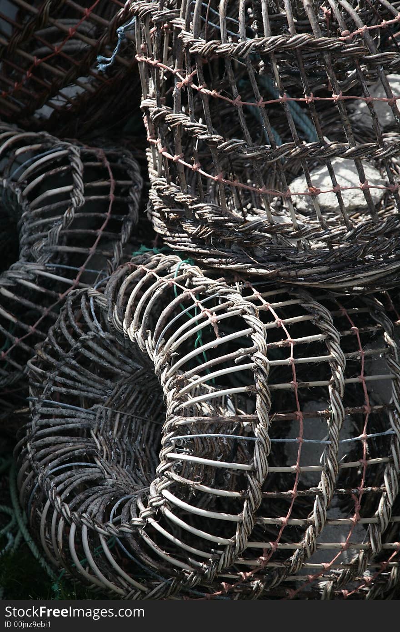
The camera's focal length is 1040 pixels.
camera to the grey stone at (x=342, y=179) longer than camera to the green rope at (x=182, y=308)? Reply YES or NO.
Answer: YES
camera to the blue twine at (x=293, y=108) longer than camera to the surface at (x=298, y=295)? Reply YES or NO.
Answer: YES
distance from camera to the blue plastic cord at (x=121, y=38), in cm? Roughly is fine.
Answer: 163cm
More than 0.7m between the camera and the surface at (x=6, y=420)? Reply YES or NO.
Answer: YES
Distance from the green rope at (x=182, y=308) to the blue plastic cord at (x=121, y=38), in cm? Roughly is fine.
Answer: 46cm
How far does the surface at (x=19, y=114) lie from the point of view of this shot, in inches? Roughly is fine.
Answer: 71in
